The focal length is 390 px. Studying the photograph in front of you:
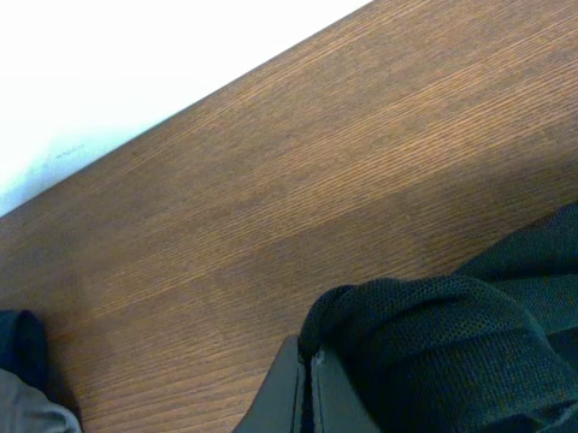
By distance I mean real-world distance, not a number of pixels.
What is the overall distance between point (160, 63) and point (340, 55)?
0.444 ft

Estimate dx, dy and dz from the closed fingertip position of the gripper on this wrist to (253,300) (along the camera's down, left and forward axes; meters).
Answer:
(0.026, 0.030, 0.188)

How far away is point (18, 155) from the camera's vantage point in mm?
353

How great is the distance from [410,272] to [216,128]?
7.73 inches

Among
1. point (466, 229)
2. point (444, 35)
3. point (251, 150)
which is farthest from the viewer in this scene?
point (251, 150)

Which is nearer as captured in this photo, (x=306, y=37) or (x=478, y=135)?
(x=478, y=135)

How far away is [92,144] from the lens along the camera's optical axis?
364mm

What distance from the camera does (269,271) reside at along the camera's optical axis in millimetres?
282

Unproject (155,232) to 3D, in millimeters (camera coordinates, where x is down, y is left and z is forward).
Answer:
(14, 111, 335)

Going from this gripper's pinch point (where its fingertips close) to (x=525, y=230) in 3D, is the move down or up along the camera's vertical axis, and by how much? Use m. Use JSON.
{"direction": "up", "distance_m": 0.027}

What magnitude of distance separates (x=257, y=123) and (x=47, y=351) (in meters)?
0.28

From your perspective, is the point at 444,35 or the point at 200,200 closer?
the point at 444,35

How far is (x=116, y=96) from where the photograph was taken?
318 mm

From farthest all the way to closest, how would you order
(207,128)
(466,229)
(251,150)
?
(207,128) → (251,150) → (466,229)

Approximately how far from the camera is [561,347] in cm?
18.1

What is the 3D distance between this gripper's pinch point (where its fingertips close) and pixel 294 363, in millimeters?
19

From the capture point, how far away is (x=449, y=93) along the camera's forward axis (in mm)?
253

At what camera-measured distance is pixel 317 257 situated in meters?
0.27

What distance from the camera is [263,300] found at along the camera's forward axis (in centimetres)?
27.9

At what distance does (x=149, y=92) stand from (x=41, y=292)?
21.8 cm

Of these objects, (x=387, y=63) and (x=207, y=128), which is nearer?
(x=387, y=63)

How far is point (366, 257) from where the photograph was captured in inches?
10.00

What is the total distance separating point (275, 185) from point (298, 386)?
0.23 meters

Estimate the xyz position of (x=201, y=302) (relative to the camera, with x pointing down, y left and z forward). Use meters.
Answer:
(0.065, 0.066, 0.301)

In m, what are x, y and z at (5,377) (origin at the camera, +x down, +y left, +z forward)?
(0.124, 0.219, 0.313)

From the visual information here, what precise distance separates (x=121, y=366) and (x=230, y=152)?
0.635ft

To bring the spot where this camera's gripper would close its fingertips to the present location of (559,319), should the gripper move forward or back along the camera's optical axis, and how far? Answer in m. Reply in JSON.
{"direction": "forward", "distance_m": 0.069}
